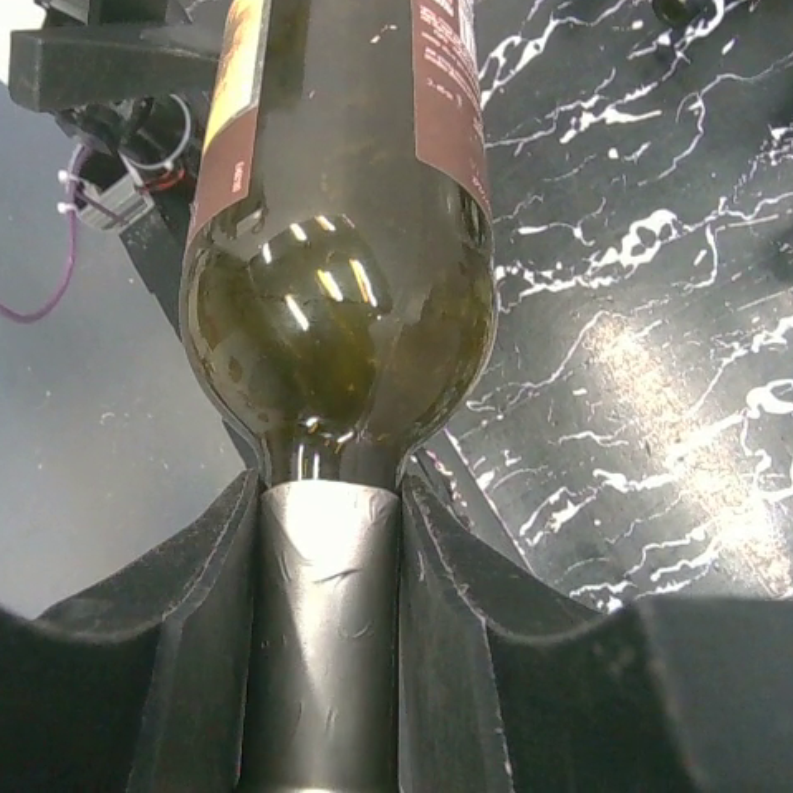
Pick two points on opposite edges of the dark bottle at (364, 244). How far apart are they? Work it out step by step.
Physical size ≈ 6.6 cm
Endpoints: (189, 244), (490, 244)
Apparent size = 490 − 189 = 301 px
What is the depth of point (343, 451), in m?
0.128
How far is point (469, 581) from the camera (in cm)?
8.5
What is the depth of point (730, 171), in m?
0.416
